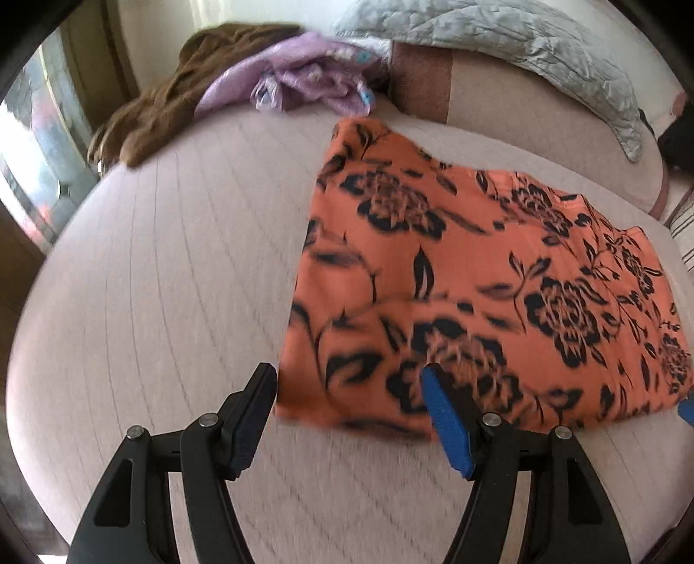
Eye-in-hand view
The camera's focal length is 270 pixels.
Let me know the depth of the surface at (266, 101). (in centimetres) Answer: The surface at (266, 101) sits 29.8 cm from the camera.
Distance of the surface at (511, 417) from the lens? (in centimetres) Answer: The camera is separated from the surface at (511, 417) by 11.2 cm.
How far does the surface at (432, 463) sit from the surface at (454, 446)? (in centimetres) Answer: The surface at (432, 463) lies at a distance from the surface at (454, 446) of about 7.1 cm.
